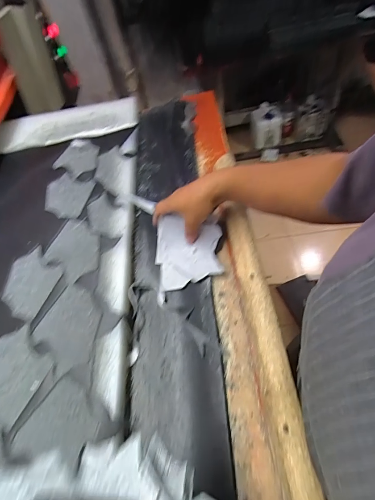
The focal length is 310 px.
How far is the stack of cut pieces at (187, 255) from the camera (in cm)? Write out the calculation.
Edge pixels: (175, 215), (175, 290)
Physical span ≈ 13.1 cm
Apparent span = 290 − 215 = 75 px
Depth = focal length × physical span ÷ apparent span = 310 × 13.1 ÷ 75 = 54.1 cm
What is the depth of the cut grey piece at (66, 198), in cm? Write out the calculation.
Edge pixels: (69, 175), (57, 217)
Physical span ≈ 9.2 cm
Apparent span = √((69 − 57)² + (217 − 175)²) = 44 px
Depth = focal length × physical span ÷ apparent span = 310 × 9.2 ÷ 44 = 64.8 cm
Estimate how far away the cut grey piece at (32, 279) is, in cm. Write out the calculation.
Edge pixels: (40, 246), (4, 302)
Physical span ≈ 11.9 cm
Apparent span = √((40 − 4)² + (302 − 246)²) = 67 px
Depth = focal length × physical span ÷ apparent span = 310 × 11.9 ÷ 67 = 55.1 cm
